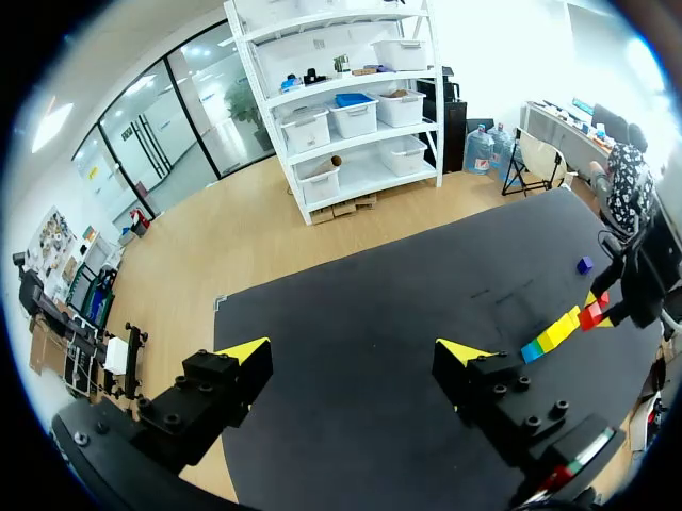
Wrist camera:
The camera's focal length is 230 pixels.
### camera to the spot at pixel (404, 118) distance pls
124.0 centimeters.

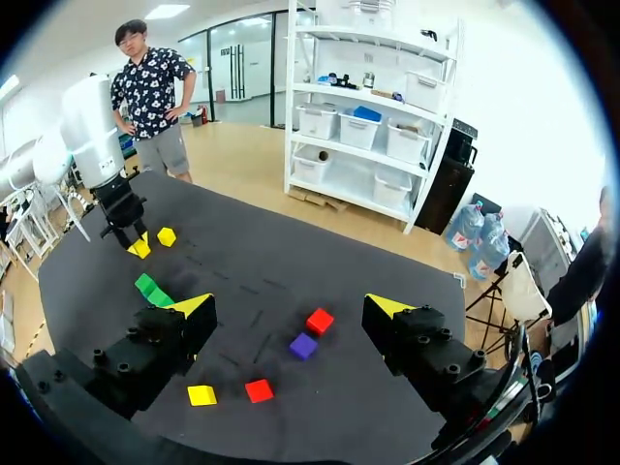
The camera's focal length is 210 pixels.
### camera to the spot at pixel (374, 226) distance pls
155.2 centimeters.

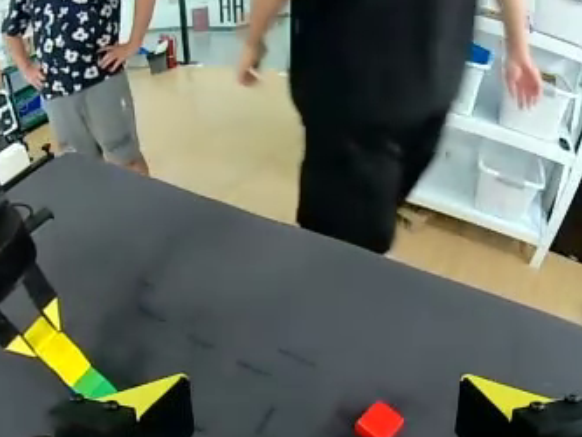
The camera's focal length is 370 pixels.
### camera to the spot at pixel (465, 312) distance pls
38.9 centimeters.

